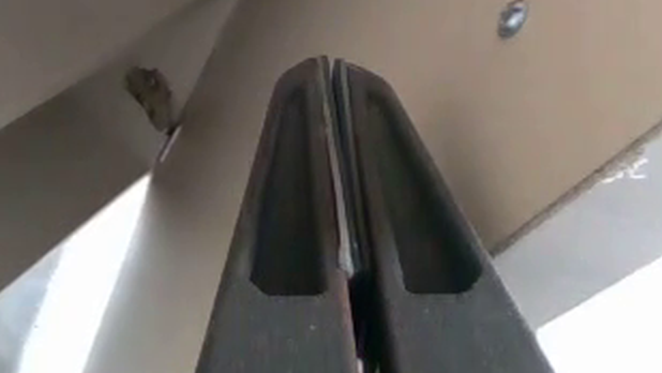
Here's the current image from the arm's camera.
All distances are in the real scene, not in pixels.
What is the direct line distance between the point at column 43, row 288 and the point at column 43, row 296? Roughly is fine.
9 mm
Can you tell how far the point at column 26, row 341 is from the camera? Roughly is fine.
701 mm
From where this photo was taken, how far away is the point at column 43, row 296? Roughly is fine.
728 mm
Camera distance of the point at column 43, row 288? Roughly is fine.
730 mm
I'm checking: the point at column 103, row 266 further than 490 mm from the camera? Reply YES or NO.
YES
distance the point at column 103, row 266 and the point at column 26, row 341
Roughly is fine.
112 mm
